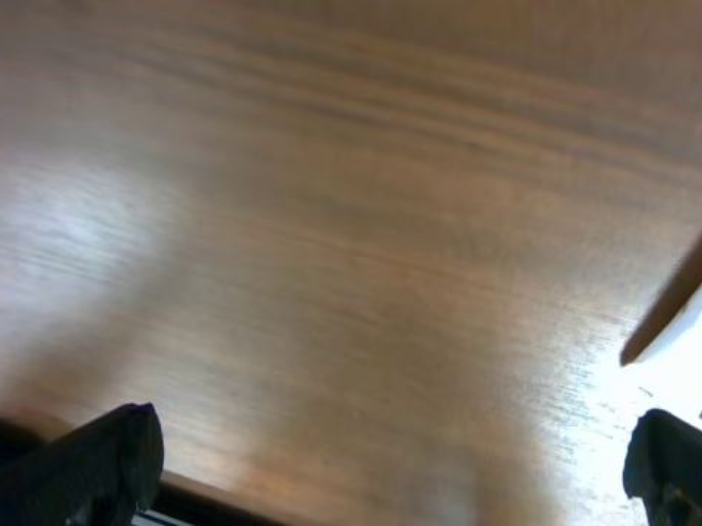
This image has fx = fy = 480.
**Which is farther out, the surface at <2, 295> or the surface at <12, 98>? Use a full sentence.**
Between the surface at <2, 295> and the surface at <12, 98>, the greater distance from the camera belongs to the surface at <2, 295>.

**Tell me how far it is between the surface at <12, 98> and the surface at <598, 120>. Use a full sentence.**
The straight-line distance between the surface at <12, 98> and the surface at <598, 120> is 321 mm.

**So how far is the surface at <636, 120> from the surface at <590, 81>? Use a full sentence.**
The distance from the surface at <636, 120> to the surface at <590, 81> is 26 mm.

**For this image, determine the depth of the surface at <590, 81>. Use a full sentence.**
Seen from the camera, the surface at <590, 81> lies at a depth of 193 mm.

